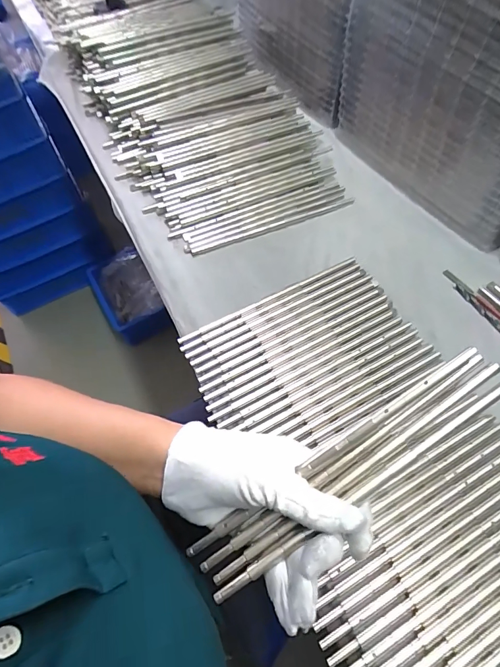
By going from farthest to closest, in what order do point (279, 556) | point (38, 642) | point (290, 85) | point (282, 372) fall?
point (290, 85), point (282, 372), point (279, 556), point (38, 642)

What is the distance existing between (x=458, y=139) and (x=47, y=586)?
1.601 ft

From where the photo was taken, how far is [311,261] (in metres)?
0.436

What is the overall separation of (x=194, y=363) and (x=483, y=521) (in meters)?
0.275

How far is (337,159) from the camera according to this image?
1.730 ft

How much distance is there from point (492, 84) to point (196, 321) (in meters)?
0.353

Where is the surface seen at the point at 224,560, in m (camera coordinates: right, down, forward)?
(-0.015, 0.139, 0.235)

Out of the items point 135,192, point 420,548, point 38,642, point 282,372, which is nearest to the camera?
point 38,642

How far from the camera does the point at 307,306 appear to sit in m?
0.403

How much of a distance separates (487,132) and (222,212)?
0.292 metres

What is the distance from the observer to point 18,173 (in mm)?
1071

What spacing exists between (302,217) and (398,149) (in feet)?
0.473

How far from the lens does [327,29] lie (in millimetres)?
515

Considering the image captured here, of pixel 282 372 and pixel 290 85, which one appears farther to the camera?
pixel 290 85

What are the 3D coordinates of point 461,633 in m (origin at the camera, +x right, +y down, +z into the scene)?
(0.140, 0.199, 0.248)

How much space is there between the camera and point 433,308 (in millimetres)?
394

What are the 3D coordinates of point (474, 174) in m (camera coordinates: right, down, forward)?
(0.236, -0.166, 0.400)

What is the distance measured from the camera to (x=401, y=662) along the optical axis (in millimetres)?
244

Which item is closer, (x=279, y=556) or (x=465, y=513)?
(x=279, y=556)

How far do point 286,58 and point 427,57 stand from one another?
0.860 feet

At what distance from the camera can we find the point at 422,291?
1.338 feet

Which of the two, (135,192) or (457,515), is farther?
(135,192)

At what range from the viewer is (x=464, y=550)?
0.897 feet
